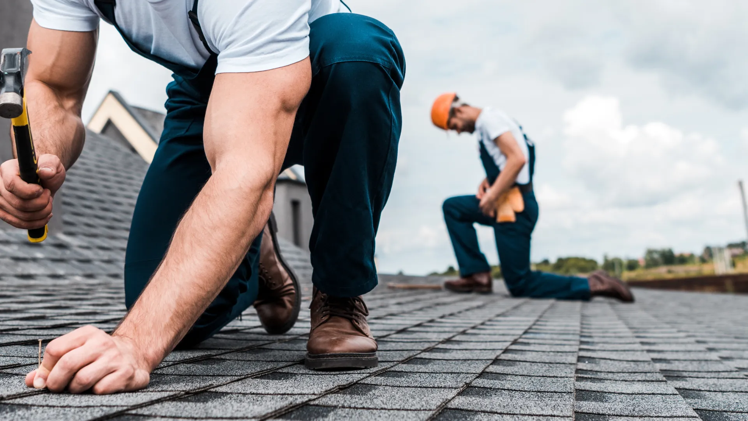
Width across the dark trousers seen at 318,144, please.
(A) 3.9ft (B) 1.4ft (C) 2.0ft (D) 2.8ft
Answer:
B
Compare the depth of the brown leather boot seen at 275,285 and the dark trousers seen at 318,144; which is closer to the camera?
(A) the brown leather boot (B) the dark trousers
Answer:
B
